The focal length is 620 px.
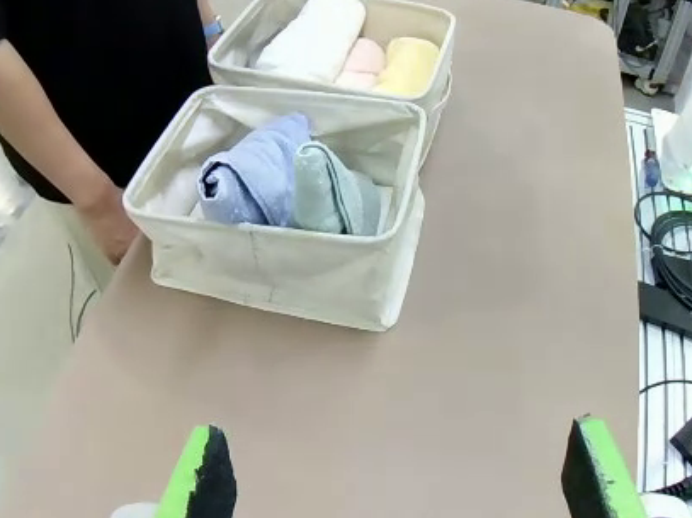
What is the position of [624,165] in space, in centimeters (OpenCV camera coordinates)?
(39.5, -13.5, 80.7)

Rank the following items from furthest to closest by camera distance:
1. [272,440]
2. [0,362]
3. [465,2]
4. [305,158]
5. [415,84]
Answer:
1. [0,362]
2. [465,2]
3. [415,84]
4. [272,440]
5. [305,158]

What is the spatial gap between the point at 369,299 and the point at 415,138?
0.18m

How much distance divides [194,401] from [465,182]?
16.91 inches

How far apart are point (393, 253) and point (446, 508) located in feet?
0.78

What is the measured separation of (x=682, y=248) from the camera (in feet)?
2.94

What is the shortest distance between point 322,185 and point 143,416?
0.28 m

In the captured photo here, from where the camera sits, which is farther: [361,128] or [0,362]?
[0,362]

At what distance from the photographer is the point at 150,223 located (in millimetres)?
582

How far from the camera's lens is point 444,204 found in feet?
2.47

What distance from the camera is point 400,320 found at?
0.64m

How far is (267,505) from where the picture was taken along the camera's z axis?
0.52 metres

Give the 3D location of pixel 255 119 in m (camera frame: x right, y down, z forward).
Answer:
(-0.108, -0.165, 0.714)

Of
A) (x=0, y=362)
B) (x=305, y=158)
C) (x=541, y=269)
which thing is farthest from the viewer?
(x=0, y=362)

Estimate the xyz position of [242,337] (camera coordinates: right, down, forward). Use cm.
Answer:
(-10.8, 8.1, 62.9)

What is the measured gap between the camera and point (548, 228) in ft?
2.39

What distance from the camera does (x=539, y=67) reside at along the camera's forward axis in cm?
95.7

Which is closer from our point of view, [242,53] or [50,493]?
[50,493]

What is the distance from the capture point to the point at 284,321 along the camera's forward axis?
64.3cm

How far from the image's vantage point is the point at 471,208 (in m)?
0.75

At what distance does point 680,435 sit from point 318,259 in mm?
526

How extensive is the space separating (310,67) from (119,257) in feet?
1.22

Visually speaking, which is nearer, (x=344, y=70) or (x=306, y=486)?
(x=306, y=486)
